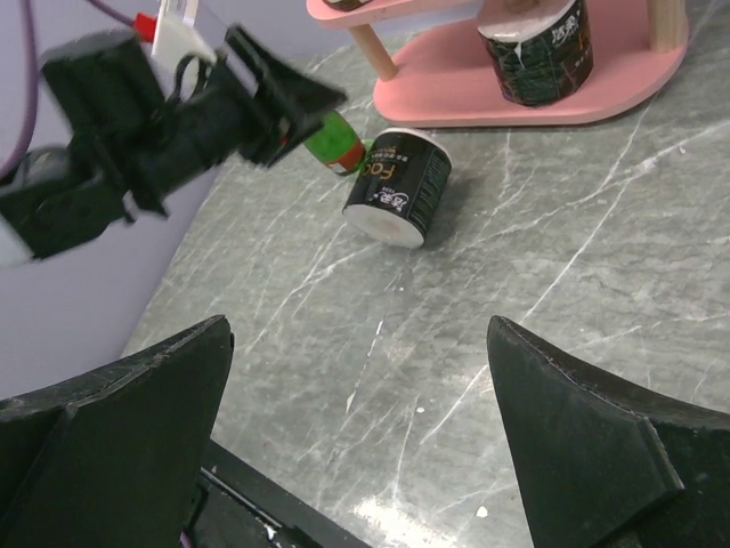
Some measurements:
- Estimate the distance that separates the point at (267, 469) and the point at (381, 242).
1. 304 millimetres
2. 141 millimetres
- 1
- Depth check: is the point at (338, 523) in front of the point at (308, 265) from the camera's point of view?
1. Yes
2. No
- 1
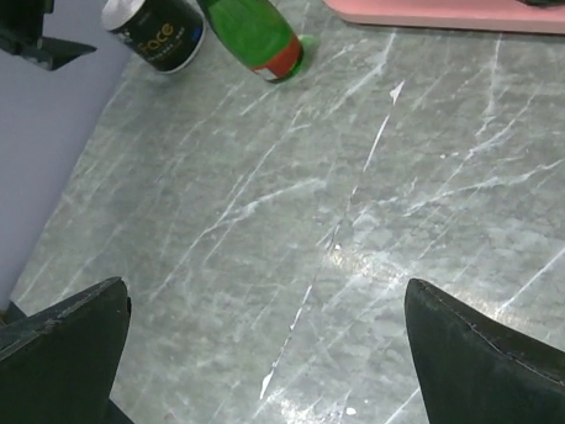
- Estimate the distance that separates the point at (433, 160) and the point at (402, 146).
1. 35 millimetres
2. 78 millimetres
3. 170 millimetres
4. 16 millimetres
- 1
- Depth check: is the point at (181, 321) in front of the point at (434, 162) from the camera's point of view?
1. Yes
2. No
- 2
